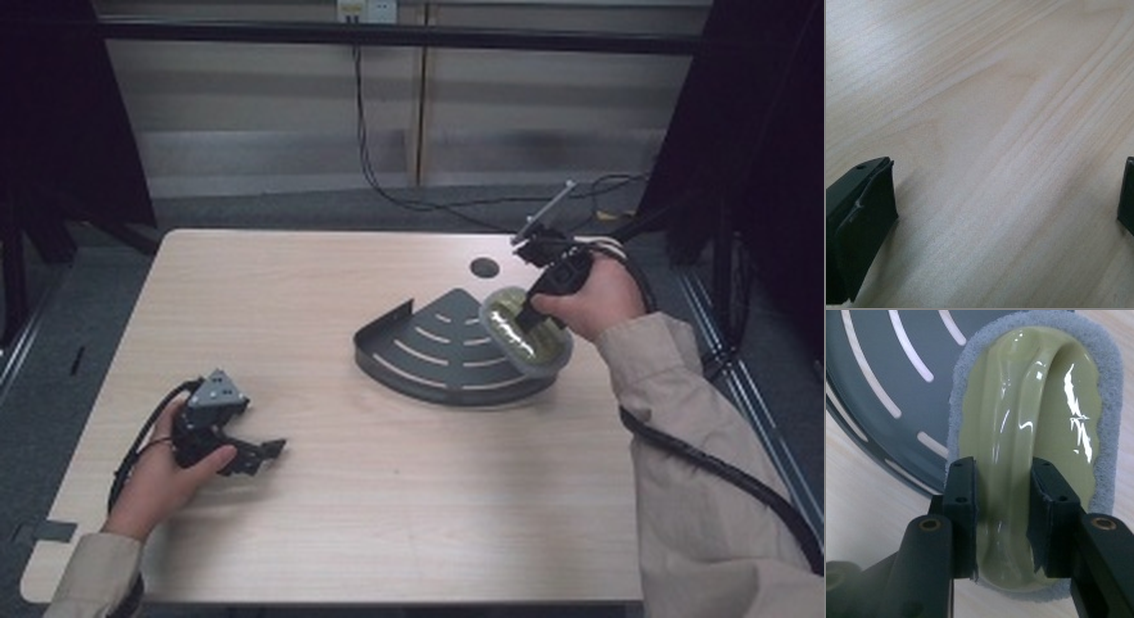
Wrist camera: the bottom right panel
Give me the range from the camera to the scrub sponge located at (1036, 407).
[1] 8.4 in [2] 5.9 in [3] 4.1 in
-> [3]
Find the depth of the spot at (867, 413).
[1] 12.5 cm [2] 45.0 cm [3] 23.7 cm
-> [3]
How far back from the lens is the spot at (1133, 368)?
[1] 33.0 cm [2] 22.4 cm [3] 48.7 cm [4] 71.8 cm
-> [2]
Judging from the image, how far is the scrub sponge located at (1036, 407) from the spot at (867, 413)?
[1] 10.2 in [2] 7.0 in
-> [2]
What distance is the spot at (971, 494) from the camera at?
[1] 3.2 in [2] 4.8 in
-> [1]
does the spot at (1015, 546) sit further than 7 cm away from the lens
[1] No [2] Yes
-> [2]
